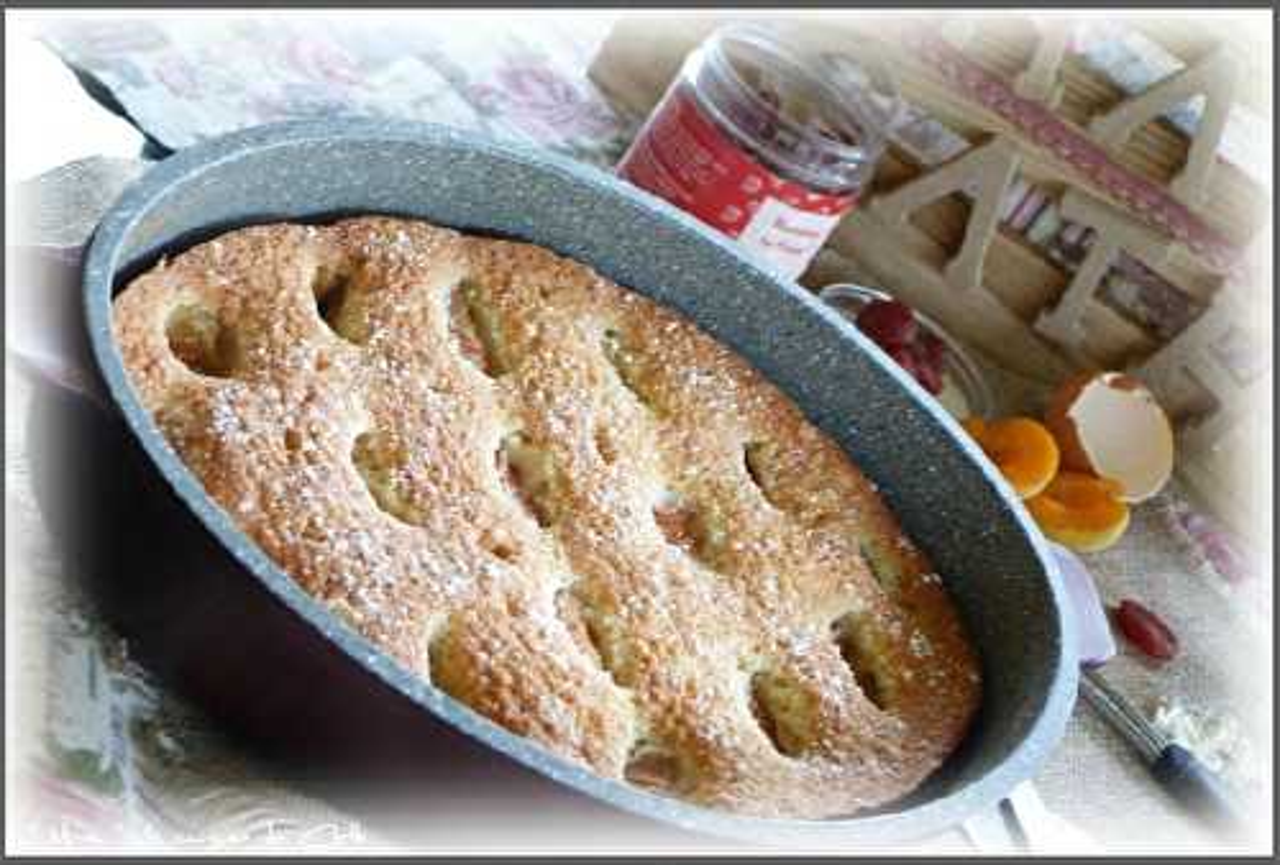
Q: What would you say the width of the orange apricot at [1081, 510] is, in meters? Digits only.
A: 0.037
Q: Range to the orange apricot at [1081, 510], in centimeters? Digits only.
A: 107.4
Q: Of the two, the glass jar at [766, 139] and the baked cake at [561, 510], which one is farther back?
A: glass jar
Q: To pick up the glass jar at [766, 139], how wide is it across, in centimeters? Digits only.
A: 9.2
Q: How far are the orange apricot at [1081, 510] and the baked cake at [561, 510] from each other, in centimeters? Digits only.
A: 27.8
